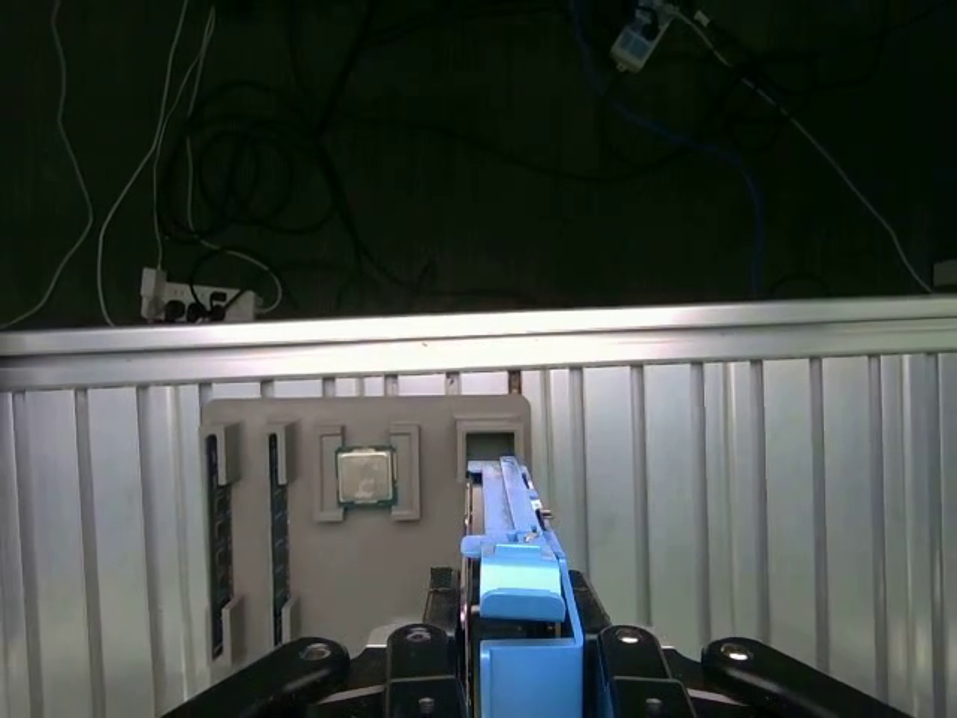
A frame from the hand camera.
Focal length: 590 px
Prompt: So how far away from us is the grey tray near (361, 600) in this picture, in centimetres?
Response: It's roughly 37.8 cm from the lens.

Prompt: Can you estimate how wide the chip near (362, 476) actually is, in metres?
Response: Somewhere near 0.038 m.

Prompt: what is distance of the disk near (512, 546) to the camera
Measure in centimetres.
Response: Roughly 14.7 cm.

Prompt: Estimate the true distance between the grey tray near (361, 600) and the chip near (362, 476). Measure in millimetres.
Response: It's about 84 mm.

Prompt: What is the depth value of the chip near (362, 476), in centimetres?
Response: 36.3 cm from the camera.

